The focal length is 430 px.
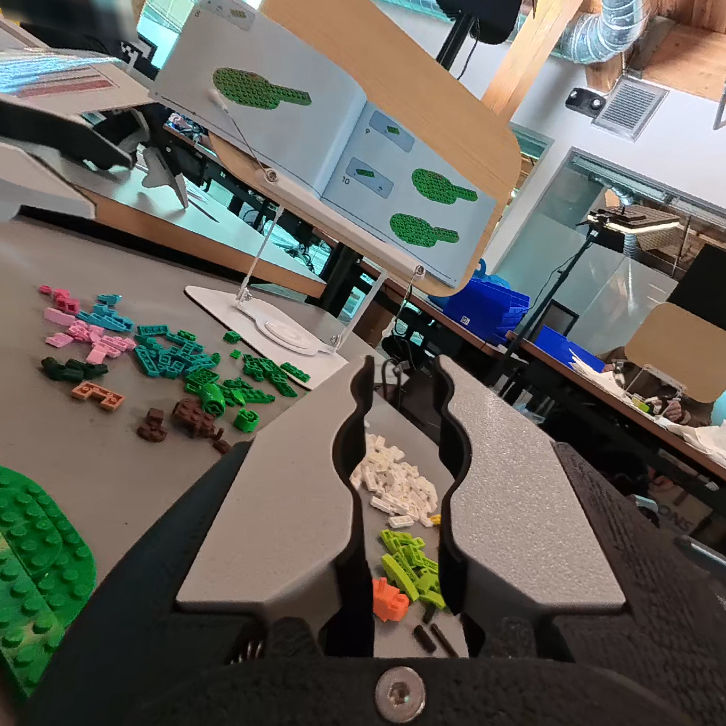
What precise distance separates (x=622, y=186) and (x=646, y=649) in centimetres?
447.1

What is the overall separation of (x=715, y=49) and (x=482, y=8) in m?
3.856

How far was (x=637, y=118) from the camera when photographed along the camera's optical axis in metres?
3.441

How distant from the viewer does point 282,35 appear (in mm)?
470

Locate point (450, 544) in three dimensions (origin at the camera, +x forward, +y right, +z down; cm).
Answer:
(6.9, 1.5, 3.1)

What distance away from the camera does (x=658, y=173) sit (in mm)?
3332

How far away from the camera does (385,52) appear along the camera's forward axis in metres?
0.507

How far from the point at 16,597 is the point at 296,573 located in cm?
14.7

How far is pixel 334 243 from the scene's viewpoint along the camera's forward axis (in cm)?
232.0

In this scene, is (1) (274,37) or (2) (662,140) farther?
(2) (662,140)

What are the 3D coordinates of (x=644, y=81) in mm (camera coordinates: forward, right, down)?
(3425, 2284, -2228)

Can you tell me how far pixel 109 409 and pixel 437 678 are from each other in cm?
28.2

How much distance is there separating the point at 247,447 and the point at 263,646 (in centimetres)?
4.1

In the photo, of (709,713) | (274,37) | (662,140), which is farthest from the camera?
(662,140)

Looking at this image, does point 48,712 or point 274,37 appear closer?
point 48,712

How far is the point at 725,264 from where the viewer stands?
4.037 ft

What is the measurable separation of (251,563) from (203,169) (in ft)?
12.256

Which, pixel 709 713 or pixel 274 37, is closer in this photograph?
pixel 709 713

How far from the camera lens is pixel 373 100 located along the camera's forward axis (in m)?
0.508

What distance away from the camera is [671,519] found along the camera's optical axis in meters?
2.895

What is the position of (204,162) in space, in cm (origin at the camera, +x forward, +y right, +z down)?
(327.4, -107.4, -137.7)

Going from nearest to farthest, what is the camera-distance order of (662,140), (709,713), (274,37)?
(709,713) < (274,37) < (662,140)

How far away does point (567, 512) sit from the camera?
72 mm
